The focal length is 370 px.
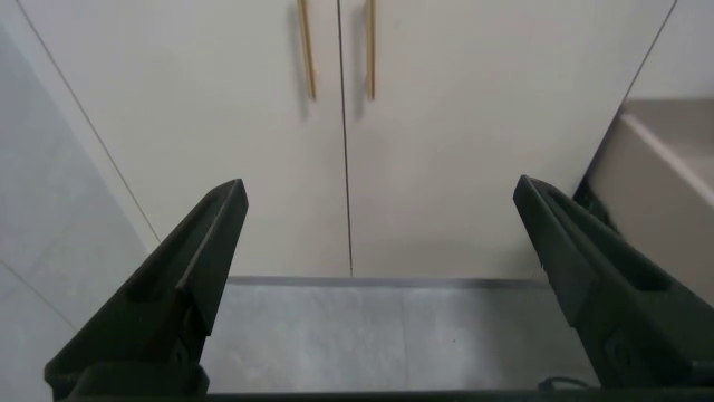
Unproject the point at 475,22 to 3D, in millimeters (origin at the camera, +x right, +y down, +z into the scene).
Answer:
(151, -221, 450)

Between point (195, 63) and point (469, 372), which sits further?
point (469, 372)

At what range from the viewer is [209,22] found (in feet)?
1.490

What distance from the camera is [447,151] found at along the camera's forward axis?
0.582 m

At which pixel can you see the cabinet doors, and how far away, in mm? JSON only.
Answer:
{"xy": [345, 135], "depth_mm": 565}

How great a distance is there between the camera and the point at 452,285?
893 millimetres

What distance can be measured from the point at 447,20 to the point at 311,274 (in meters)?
0.563

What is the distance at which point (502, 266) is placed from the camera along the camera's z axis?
77.6 cm

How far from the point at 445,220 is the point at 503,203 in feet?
0.351

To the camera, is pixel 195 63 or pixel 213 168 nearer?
pixel 195 63

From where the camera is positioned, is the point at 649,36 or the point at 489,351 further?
the point at 489,351

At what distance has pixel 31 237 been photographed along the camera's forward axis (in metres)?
0.509

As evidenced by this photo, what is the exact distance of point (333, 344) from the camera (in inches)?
31.34

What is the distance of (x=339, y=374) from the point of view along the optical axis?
749mm

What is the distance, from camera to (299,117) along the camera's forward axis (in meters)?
0.544

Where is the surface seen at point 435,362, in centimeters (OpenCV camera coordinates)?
(17.2, 34.0, 76.4)

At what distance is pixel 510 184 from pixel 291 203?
0.385 metres

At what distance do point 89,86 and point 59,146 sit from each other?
0.111 metres
